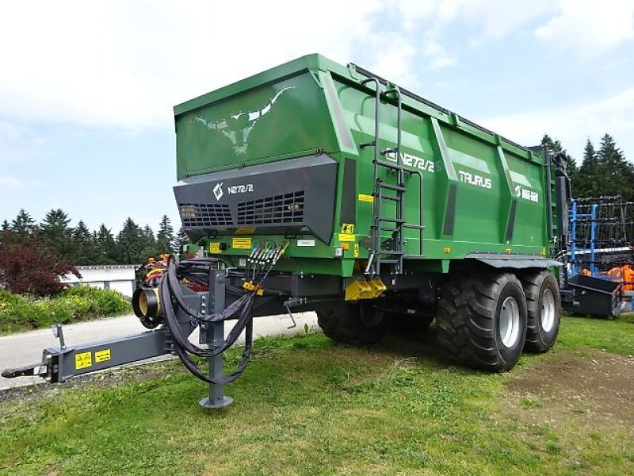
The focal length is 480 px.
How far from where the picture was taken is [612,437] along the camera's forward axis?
3.84m

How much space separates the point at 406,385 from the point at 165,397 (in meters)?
2.46

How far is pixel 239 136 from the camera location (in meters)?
4.92

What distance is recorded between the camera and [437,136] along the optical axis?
5.51 m

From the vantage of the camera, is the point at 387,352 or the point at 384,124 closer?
the point at 384,124

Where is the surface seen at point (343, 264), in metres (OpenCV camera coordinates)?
(0.23, 0.23, 4.23)

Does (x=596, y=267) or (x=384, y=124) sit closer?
(x=384, y=124)

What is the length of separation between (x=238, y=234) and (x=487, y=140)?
12.2 feet

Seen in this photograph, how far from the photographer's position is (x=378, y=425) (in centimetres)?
394

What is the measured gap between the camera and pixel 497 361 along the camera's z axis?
5637mm

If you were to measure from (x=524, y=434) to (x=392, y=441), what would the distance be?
3.68ft

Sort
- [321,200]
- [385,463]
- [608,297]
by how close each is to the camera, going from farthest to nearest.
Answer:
[608,297] > [321,200] > [385,463]

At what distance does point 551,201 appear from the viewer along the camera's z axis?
8.23m

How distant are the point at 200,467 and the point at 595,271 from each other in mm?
13364

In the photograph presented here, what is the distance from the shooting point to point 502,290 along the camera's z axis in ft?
19.1

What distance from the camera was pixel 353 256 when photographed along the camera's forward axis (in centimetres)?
429

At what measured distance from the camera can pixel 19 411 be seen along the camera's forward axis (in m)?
4.52

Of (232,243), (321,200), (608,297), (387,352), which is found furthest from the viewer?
(608,297)

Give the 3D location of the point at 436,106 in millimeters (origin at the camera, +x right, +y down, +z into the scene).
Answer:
(1407, -1548, 5719)

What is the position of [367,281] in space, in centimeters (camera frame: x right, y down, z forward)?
(49, 42, 472)

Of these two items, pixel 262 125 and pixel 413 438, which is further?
pixel 262 125

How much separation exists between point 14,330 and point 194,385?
6910 mm

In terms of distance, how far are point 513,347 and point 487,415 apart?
2.03m
